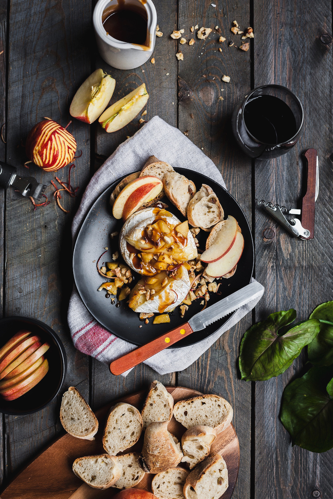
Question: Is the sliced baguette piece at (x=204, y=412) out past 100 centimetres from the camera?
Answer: no

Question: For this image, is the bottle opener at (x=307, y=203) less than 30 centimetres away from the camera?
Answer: no

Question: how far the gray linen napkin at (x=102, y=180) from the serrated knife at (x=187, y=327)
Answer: 22.8 centimetres

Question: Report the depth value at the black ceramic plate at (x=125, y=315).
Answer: 60.0 centimetres

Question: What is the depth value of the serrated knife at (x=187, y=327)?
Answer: 59.6 centimetres

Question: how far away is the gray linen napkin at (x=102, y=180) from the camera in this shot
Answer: 60.1 centimetres

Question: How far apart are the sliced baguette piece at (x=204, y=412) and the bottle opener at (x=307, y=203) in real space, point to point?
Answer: 33.4 centimetres

